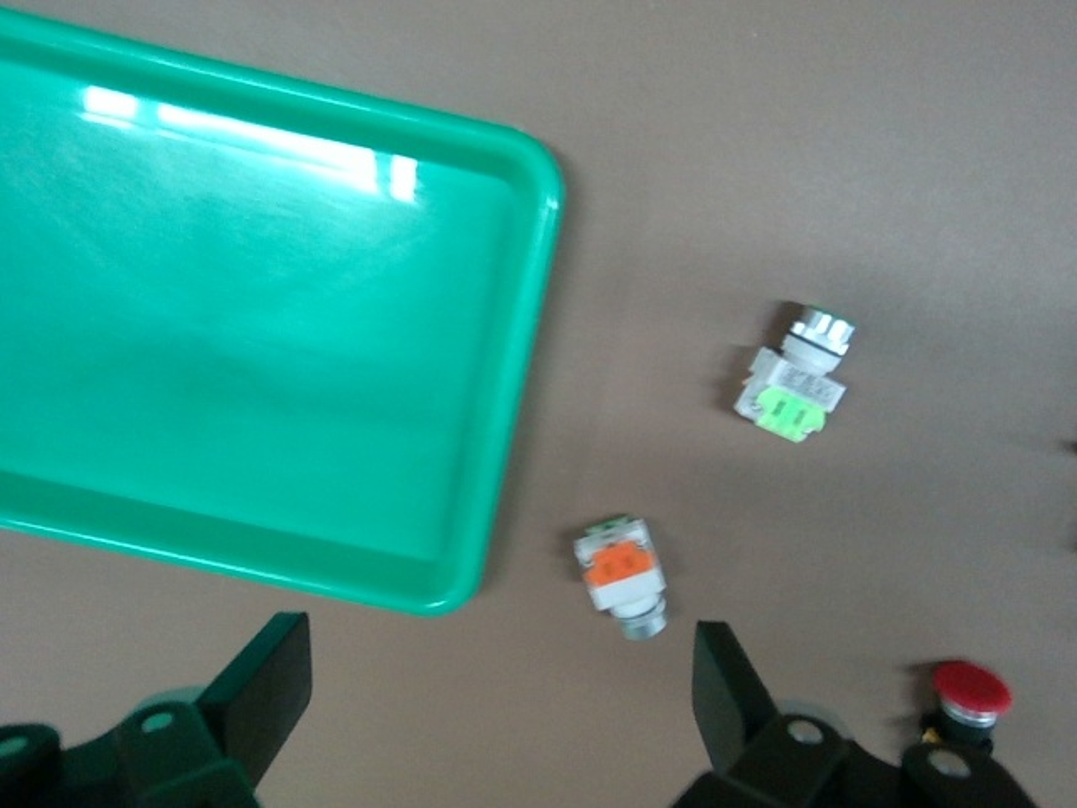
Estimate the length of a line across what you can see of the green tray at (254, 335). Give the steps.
Actual span ≈ 25.1 cm
Opposite edges: (181, 563), (289, 77)
Span in pixels = √((289 - 181)² + (563 - 77)²) = 498 px
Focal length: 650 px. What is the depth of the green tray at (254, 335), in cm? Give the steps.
Depth = focal length × actual span / span in pixels = 650 × 25.1 / 498 = 32.8 cm
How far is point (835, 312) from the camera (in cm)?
32.9
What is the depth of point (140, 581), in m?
0.379
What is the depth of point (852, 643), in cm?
38.7
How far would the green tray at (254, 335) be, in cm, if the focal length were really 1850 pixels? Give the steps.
Depth = focal length × actual span / span in pixels = 1850 × 25.1 / 498 = 93.2 cm
